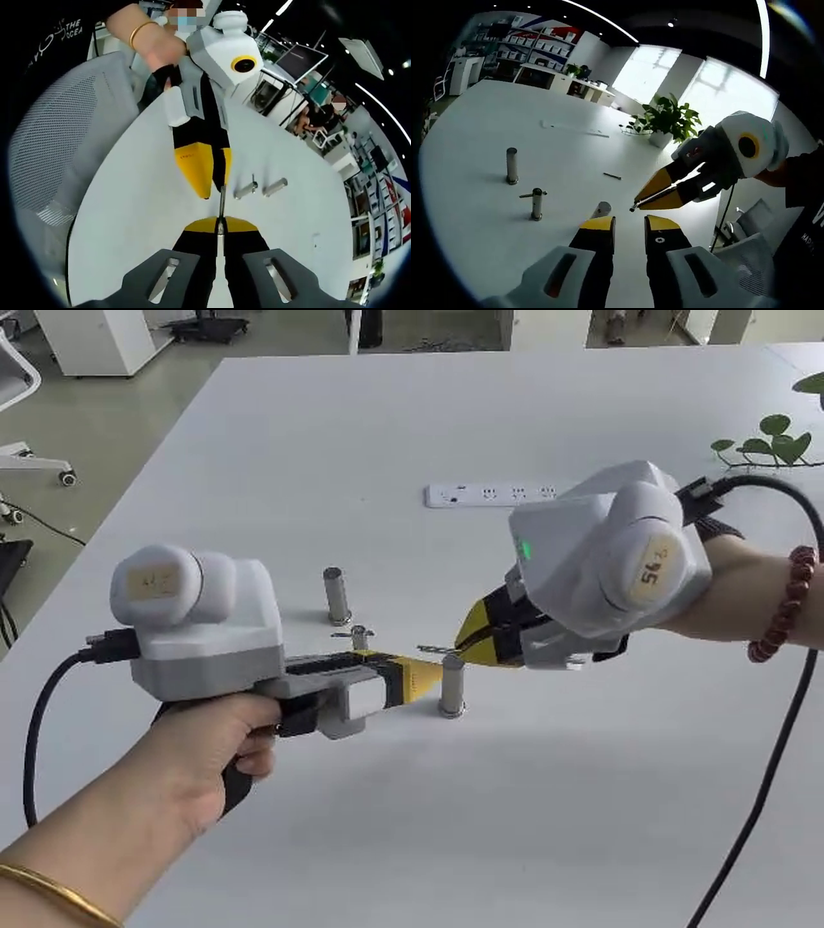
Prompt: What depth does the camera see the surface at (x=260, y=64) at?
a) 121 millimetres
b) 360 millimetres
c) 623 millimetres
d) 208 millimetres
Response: a) 121 millimetres

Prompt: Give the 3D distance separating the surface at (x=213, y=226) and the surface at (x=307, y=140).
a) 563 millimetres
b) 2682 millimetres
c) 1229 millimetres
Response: b) 2682 millimetres

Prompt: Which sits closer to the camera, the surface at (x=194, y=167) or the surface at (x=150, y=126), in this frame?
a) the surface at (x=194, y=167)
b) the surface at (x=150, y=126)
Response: a) the surface at (x=194, y=167)

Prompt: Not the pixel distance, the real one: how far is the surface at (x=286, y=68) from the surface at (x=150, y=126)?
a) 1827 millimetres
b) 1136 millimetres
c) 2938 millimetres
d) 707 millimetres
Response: d) 707 millimetres

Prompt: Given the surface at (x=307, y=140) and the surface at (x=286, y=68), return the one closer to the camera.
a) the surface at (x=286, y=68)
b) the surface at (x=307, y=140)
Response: a) the surface at (x=286, y=68)

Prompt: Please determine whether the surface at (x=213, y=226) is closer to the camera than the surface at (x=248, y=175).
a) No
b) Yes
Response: b) Yes

